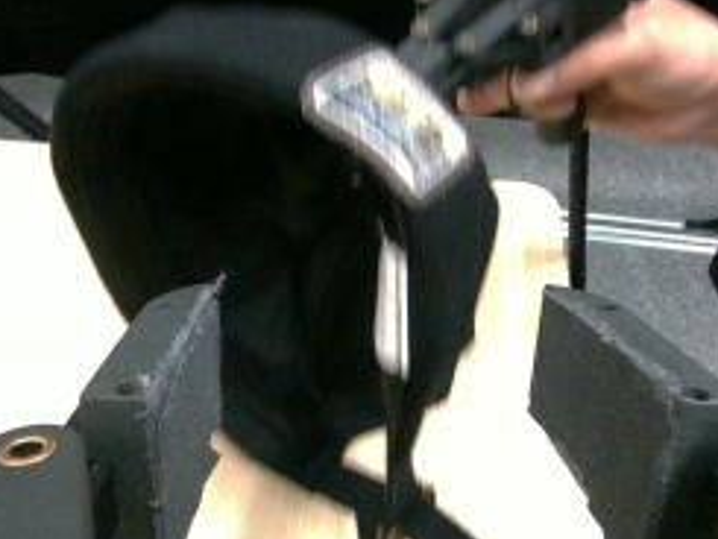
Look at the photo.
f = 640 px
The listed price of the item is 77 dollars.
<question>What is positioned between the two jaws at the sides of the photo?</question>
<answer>A black cap</answer>
<question>Looking at this photo, is the point at column 370, row 376 farther from the camera than the point at column 605, row 455?</question>
<answer>yes</answer>
<question>What depth does the camera see the point at column 493, row 388 at? (Unit: cm)</question>
<answer>Measured from the camera, the point at column 493, row 388 is 35.2 cm away.</answer>
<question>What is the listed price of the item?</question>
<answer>The listed price of the item is 77 dollars.</answer>
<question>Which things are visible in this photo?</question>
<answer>A black cap, a person's hand, dark gripper parts and a pale surface are visible.</answer>
<question>i need the depth for the cap at pixel column 200, row 191
(Unit: cm)</question>
<answer>The camera is separated from the cap at pixel column 200, row 191 by 24.0 cm.</answer>
<question>Which is closer to the camera if you compare the point at column 147, row 215 and the point at column 165, row 393?</question>
<answer>Comparing the point at column 147, row 215 with the point at column 165, row 393, the nearer to the camera is the point at column 165, row 393.</answer>
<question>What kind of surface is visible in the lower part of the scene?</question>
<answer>A pale, wood-like surface</answer>
